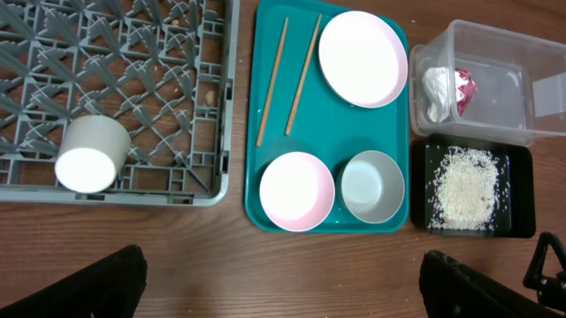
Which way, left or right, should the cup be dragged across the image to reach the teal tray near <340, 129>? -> Right
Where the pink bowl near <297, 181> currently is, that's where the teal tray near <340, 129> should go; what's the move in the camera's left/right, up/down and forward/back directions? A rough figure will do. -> Left by 0.08m, down by 0.09m, back by 0.06m
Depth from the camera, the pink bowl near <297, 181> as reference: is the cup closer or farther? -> Closer
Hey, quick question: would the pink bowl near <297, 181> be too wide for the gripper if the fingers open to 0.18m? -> Nope
